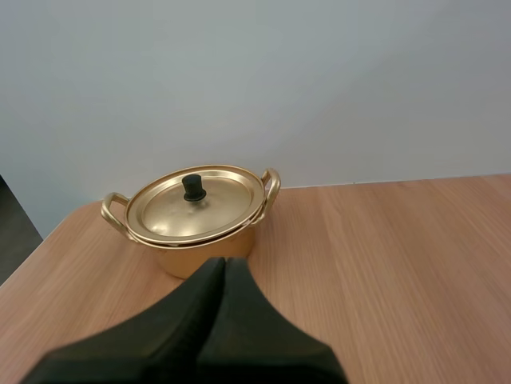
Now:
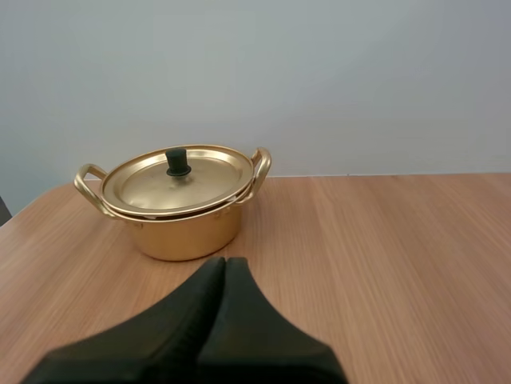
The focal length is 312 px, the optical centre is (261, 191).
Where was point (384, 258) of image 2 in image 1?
[390, 269]
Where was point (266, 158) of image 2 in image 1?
[275, 180]
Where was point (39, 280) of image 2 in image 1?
[76, 302]
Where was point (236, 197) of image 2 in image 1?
[250, 220]
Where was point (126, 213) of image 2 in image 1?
[151, 241]
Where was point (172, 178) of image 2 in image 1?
[190, 203]
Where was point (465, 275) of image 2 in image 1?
[466, 284]
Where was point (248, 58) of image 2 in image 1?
[254, 81]
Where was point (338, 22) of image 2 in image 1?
[338, 42]
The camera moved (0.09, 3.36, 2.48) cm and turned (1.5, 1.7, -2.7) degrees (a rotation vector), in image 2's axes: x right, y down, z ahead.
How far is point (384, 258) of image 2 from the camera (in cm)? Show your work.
Match in image 1: (390, 269)
Lens distortion: small
Without the rotation = (390, 269) rotated by (-1.5, -1.7, 2.7) degrees = (376, 283)
Parallax in y = 283 - 258 = 25 px
Pixels from centre = 283 - 191 = 92 px
Depth = (focal length × move down - pixels from centre × move ahead) / parallax = (312 × 3.36 - 92 × 2.48) / 25 = (1048.32 - 228.16) / 25 = 820.16 / 25 = 32.8 cm
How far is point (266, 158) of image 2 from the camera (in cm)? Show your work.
Match in image 1: (275, 180)
Lens distortion: small
Without the rotation = (275, 180) rotated by (-1.5, -1.7, 2.7) degrees = (266, 189)
Parallax in y = 189 - 158 = 31 px
Pixels from centre = 189 - 191 = -2 px
Depth = (focal length × move down - pixels from centre × move ahead) / parallax = (312 × 3.36 - (-2) × 2.48) / 31 = (1048.32 - (-4.96)) / 31 = 1053.28 / 31 = 34.0 cm
